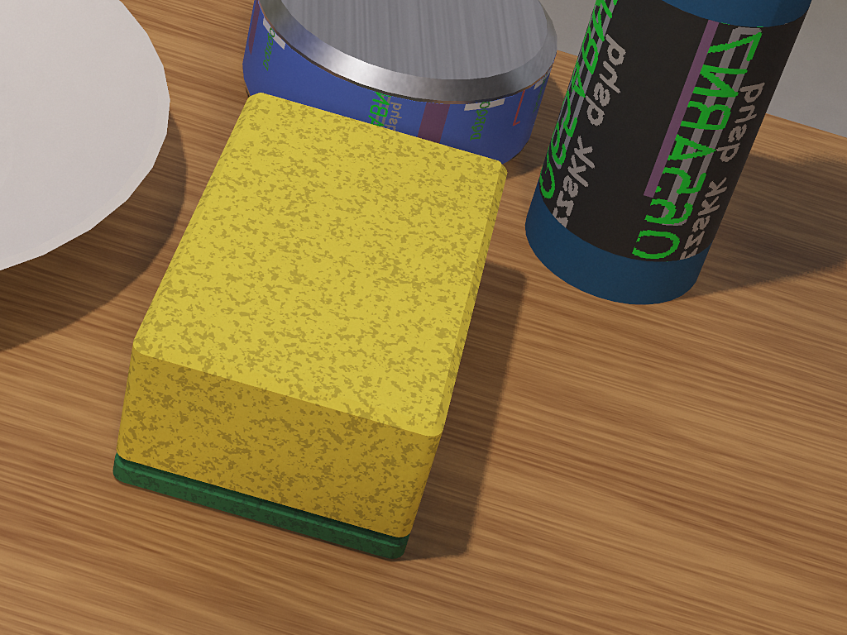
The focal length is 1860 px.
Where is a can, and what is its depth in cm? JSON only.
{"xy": [410, 65], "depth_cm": 48.6}
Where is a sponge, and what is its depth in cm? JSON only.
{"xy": [312, 327], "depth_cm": 39.1}
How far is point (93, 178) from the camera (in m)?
0.450
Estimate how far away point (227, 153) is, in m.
0.431
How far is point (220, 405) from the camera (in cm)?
38.1
